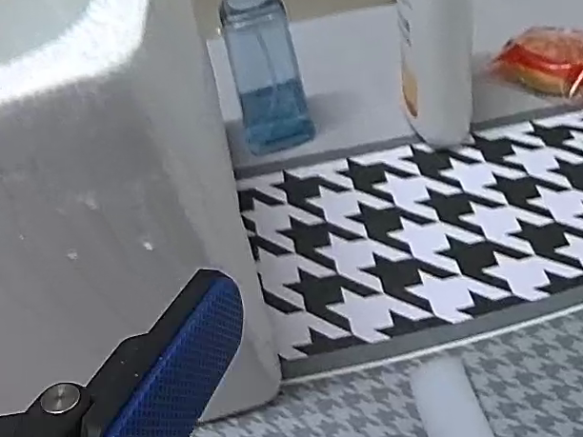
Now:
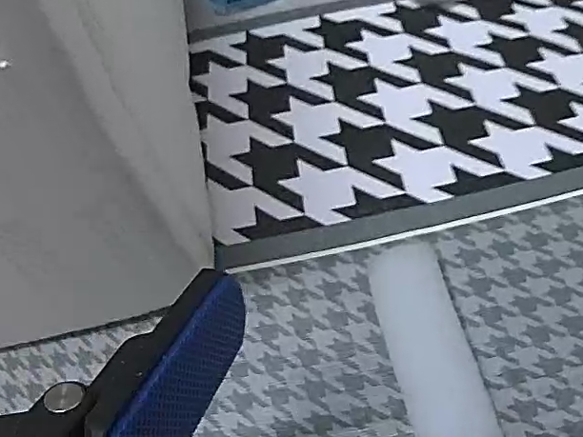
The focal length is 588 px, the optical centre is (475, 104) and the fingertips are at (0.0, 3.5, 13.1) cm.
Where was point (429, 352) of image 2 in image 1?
out of view
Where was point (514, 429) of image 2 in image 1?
out of view
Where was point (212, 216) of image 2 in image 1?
[274, 336]
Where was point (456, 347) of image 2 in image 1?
[483, 434]
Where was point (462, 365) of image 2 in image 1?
out of view
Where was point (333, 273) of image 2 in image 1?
[380, 381]
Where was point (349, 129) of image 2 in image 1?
[382, 261]
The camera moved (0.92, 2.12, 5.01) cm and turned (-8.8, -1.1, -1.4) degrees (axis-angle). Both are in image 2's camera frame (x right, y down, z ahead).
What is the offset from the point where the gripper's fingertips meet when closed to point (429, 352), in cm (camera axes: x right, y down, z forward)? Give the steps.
Same point in image 1: out of view, so can't triangulate
Estimated depth ≈ 15.4 cm
Right of the camera ≈ -1.3 cm
Down from the camera ≈ 6.9 cm
From the fingertips = (right, down, depth) − fingertips = (-1.3, 6.9, 15.4) − (0.0, 3.5, 13.1) = (-1.3, 3.4, 2.3) cm
Between the fingers? no
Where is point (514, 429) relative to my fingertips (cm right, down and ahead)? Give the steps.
Same point in image 1: out of view, so can't triangulate
Estimated depth ≈ 14.4 cm
Right of the camera ≈ 1.1 cm
Down from the camera ≈ 9.0 cm
From the fingertips = (right, down, depth) − fingertips = (1.1, 9.0, 14.4) − (0.0, 3.5, 13.1) = (1.1, 5.5, 1.3) cm
Between the fingers? no
